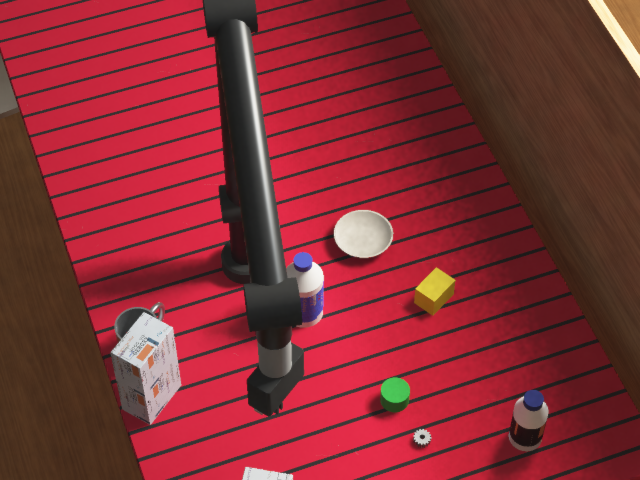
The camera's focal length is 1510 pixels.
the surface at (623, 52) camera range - 2.2 m
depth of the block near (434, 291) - 2.5 m
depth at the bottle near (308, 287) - 2.4 m
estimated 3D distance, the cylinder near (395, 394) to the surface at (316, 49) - 0.8 m
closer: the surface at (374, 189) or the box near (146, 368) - the box near (146, 368)
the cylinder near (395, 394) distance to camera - 2.4 m
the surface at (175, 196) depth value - 2.7 m
